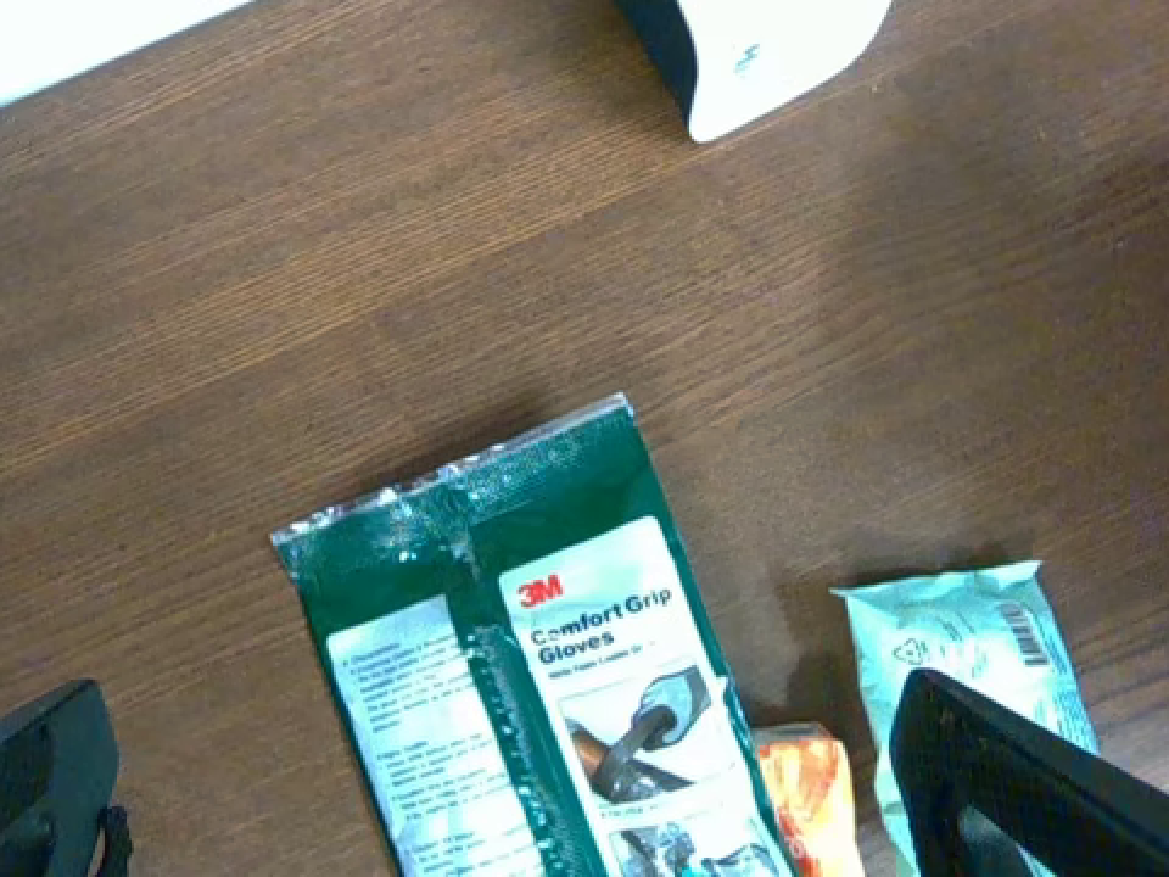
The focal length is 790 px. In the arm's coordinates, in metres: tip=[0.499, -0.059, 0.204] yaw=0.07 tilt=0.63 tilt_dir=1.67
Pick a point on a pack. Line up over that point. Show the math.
Pack: at (532, 658)
Spot straight below the gripper: (515, 627)
Gap right in the image ≈ 0.006 m
Gap up in the image ≈ -0.010 m
Image right, in the arm's axes = (cos(yaw), sin(yaw)) = (cos(0.07), sin(0.07)) = (0.998, 0.070)
Image up, in the arm's axes = (-sin(yaw), cos(yaw)) = (-0.070, 0.998)
Move = gap right × image right + gap up × image up = 0.006 × (0.998, 0.070) + (-0.010) × (-0.070, 0.998) = (0.007, -0.010) m
New position = tip + move = (0.499, -0.059) + (0.007, -0.010) = (0.506, -0.069) m
Length of the move = √(0.007² + (-0.010)²) = 0.012 m
Lined up to begin with (within 0.02 m)? 0.012 < 0.02, so yes
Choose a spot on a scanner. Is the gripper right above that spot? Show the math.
Scanner: at (751, 49)
Spot straight below the gripper: (515, 627)
Gap right in the image ≈ 0.082 m
Gap up in the image ≈ 0.204 m
Image right, in the arm's axes = (cos(yaw), sin(yaw)) = (cos(0.07), sin(0.07)) = (0.998, 0.070)
Image up, in the arm's axes = (-sin(yaw), cos(yaw)) = (-0.070, 0.998)
Move = gap right × image right + gap up × image up = 0.082 × (0.998, 0.070) + 0.204 × (-0.070, 0.998) = (0.068, 0.209) m
New position = tip + move = (0.499, -0.059) + (0.068, 0.209) = (0.567, 0.150) m
Length of the move = √(0.068² + 0.209²) = 0.220 m
Lined up (within 0.02 m)? 0.220 ≥ 0.02, so no
